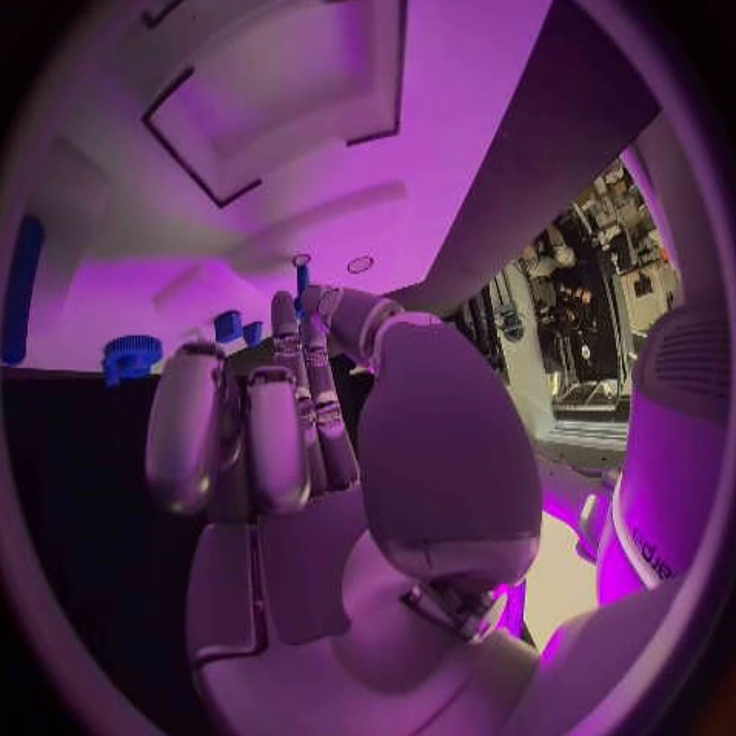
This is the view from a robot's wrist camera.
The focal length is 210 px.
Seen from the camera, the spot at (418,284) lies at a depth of 0.275 meters.
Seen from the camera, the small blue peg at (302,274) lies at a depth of 0.132 meters.
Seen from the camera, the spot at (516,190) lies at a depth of 0.124 meters.
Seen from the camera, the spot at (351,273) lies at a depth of 0.178 meters.
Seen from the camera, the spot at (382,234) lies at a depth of 0.143 meters.
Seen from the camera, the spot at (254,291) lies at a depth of 0.146 meters.
